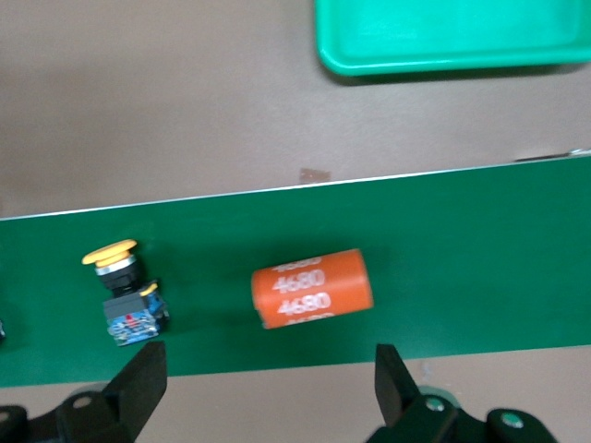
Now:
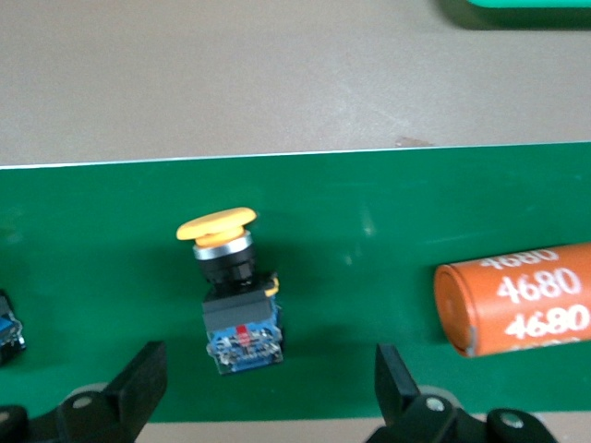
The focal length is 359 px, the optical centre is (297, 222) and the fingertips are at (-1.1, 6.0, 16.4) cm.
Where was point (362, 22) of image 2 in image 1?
[265, 87]
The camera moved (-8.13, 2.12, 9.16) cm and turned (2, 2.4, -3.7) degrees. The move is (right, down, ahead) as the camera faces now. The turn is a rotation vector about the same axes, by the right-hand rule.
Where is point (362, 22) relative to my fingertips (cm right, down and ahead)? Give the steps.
In image 1: (265, 87)
Lens distortion: small
Corrected for the turn = (265, 87) rotated by (-2, -2.4, 3.7) degrees = (259, 98)
Shift in x = 259 - 362 = -103 px
Pixels from centre = 259 - 297 = -38 px
Depth = (focal length * move right - pixels from centre * move ahead) / shift = (359 * (-8.13) - (-38) * 9.16) / (-103) = (-2918.67 - (-348.08)) / (-103) = -2570.59 / (-103) = 25.0 cm
Right of the camera ≈ 4.6 cm
Down from the camera ≈ -14.1 cm
From the fingertips = (right, down, depth) - fingertips = (4.6, -14.1, 25.0) - (-1.1, 6.0, 16.4) = (5.7, -20.1, 8.6) cm
Between the fingers? no
